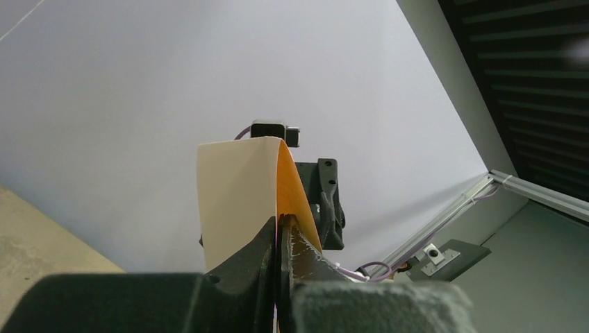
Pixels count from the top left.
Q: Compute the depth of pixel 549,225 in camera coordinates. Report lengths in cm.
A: 287.8 cm.
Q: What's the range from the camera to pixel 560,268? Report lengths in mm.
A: 2557 mm.
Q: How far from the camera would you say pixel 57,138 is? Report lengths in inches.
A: 25.6 in.
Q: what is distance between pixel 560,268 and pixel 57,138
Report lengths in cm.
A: 350.7 cm.
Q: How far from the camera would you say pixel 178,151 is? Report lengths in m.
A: 0.711 m.
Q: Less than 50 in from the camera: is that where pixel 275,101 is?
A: Yes.
